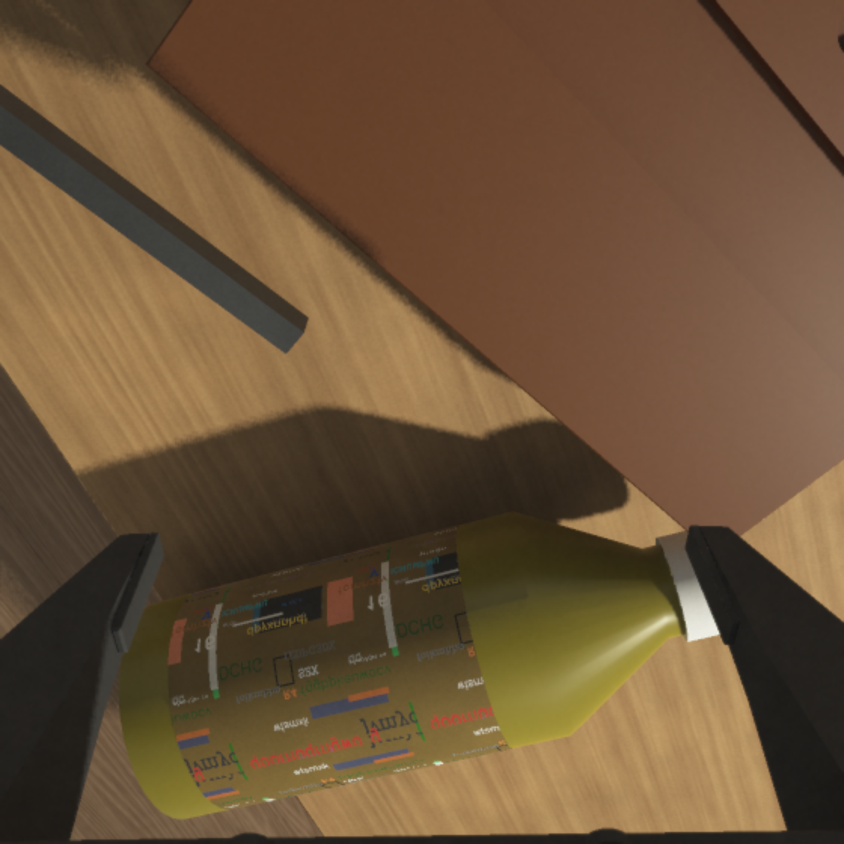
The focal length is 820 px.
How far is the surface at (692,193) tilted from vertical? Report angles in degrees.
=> 90
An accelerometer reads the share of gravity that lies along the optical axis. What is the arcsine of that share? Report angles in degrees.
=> 61
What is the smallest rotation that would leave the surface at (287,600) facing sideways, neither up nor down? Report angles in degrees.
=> 7
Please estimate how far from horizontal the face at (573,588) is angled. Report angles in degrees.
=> 62
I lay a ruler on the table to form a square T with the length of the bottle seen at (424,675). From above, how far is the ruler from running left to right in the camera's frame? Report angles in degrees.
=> 74
